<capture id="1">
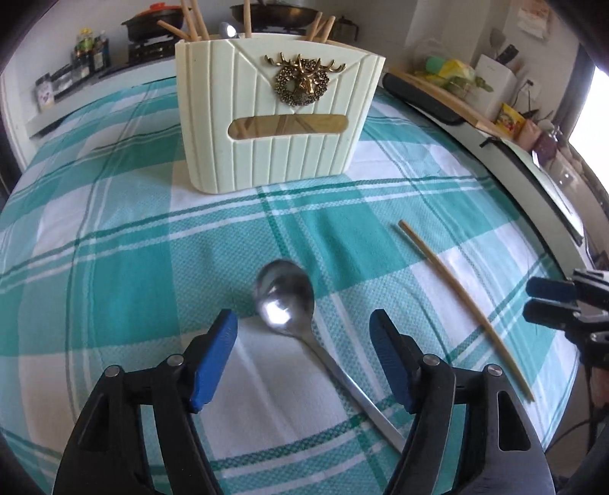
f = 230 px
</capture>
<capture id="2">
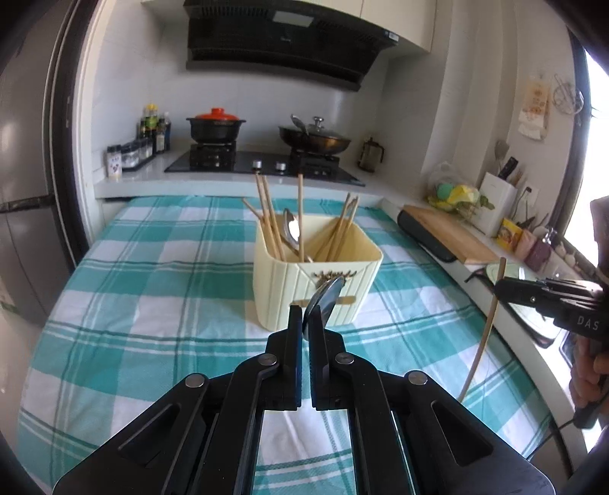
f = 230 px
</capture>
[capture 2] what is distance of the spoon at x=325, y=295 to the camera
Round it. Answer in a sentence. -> The depth is 13cm.
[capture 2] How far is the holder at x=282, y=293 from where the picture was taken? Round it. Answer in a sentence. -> That's 28cm.
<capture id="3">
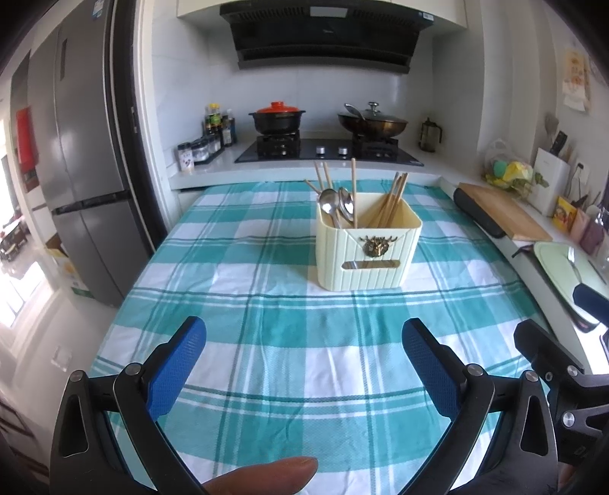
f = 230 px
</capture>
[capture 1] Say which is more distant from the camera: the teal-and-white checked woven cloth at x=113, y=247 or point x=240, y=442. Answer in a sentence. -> The farther one is the teal-and-white checked woven cloth at x=113, y=247.
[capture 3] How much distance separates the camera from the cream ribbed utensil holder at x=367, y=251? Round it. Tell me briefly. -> 33cm or so.
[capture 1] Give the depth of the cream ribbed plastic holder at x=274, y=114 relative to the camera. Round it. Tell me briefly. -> 14cm or so.
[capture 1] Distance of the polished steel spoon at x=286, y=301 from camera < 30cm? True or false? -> true
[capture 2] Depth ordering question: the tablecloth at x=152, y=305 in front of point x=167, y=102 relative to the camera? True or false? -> true
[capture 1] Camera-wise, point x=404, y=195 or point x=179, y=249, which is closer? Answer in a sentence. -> It looks like point x=179, y=249 is nearer.
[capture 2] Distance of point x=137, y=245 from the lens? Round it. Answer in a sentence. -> It's 41cm away.
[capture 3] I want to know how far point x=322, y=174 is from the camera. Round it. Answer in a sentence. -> The depth is 75cm.
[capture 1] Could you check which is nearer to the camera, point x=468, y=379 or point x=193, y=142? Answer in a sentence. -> Point x=468, y=379 is nearer.
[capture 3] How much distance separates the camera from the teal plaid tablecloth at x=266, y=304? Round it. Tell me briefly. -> 37cm or so.
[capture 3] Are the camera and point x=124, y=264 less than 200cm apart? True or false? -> true
